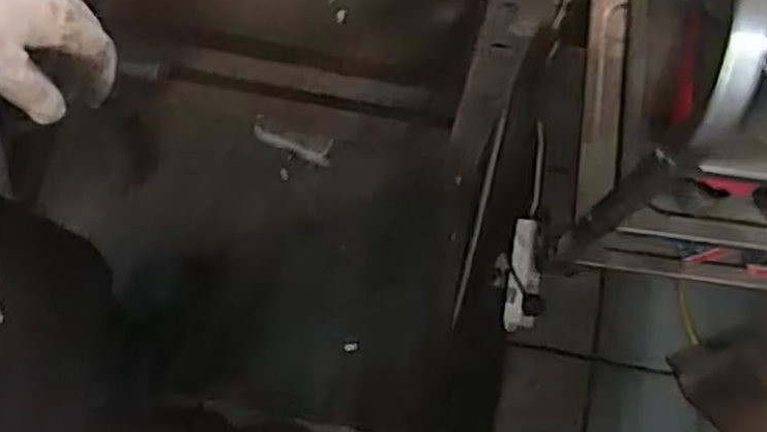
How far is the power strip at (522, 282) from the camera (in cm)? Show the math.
Edge pixels: (528, 218), (520, 329)
True size ≈ 17.7 cm
Apparent size = √((528 − 520)² + (329 − 218)²) = 111 px
Focal length ≈ 810 px
Distance from the camera = focal length × true size ÷ apparent size = 810 × 17.7 ÷ 111 = 129.2 cm
